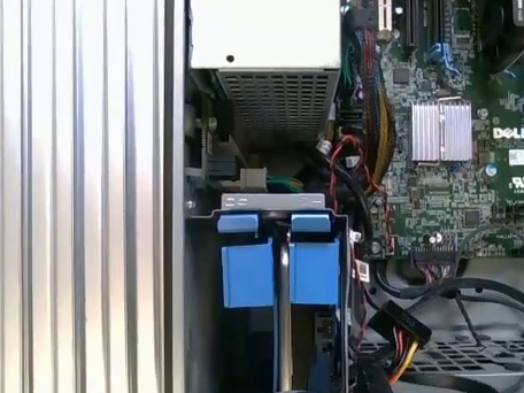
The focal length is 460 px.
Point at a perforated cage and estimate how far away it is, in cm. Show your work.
Location: (276, 102)
Opposite edges: (234, 104), (330, 105)
Apparent size = sqrt((330 - 234)^2 + (105 - 104)^2) = 96 px
Physical size: about 4.9 cm
Distance = focal length * physical size / apparent size = 460 * 4.9 / 96 = 23.5 cm
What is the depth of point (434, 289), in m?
0.326
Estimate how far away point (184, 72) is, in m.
0.184
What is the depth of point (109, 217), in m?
0.341
